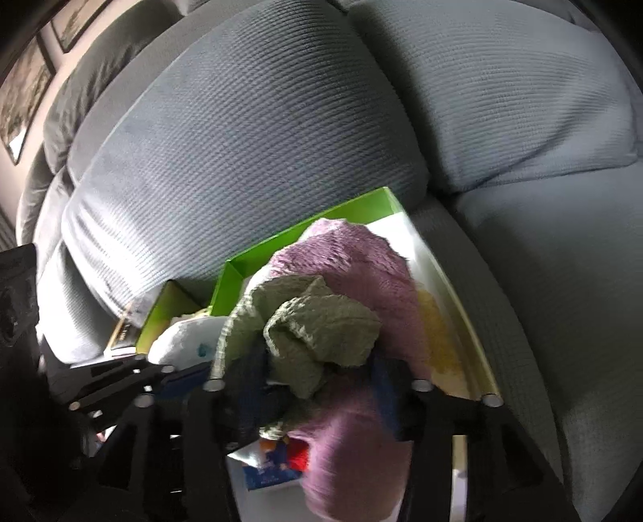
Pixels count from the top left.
(1) what is distance of pixel (322,251) to the camera
Solution: Roughly 13.7 centimetres.
(2) how far away is pixel (494,106) from the camera in this shot
Solution: Depth: 20.1 centimetres.
(3) Does the camera see pixel (246,412) at a greater distance than pixel (217,167)? (Y/N)
Solution: N
(4) What is the depth value of pixel (292,392)?
Solution: Looks like 10.0 centimetres.
(5) which is nearer, pixel (277,209) or pixel (218,422)
Solution: Pixel (218,422).
